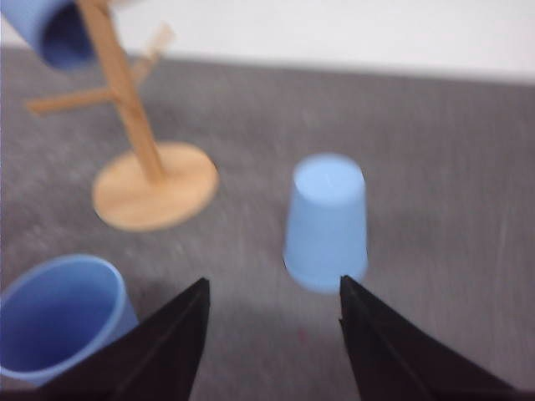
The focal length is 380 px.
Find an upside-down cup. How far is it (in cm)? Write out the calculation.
Location: (326, 220)
Endpoints: (287, 223), (366, 223)
Size in the image = 366 - 287 = 79 px
Physical size ≈ 6.9 cm
Distance from the camera = focal length · physical size / size in the image = 380 · 6.9 / 79 = 33.2 cm
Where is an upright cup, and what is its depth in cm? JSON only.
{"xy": [58, 313], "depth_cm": 28.0}
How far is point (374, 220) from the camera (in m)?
0.412
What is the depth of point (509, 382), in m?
0.288
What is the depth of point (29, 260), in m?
0.403
